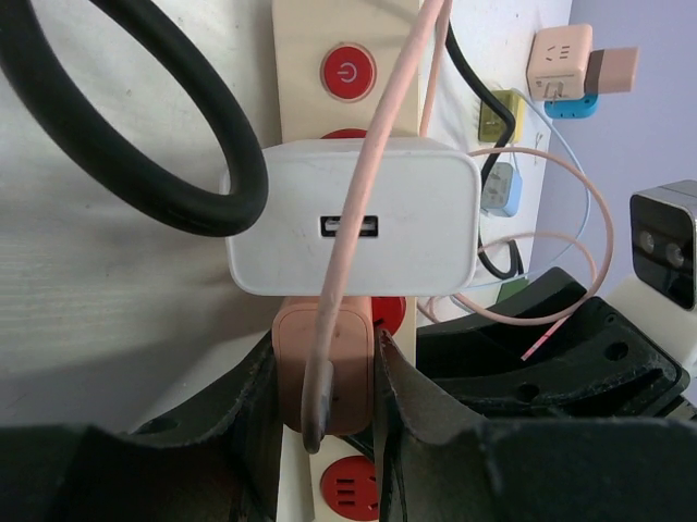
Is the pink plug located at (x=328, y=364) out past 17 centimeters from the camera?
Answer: nope
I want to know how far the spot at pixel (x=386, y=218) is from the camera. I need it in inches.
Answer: Maybe 3.9 inches.
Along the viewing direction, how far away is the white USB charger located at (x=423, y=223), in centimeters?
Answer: Somewhere near 9.9 centimeters.
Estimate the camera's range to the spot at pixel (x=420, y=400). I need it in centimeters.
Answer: 8.4 centimeters, roughly.
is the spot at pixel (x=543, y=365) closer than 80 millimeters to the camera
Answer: nope
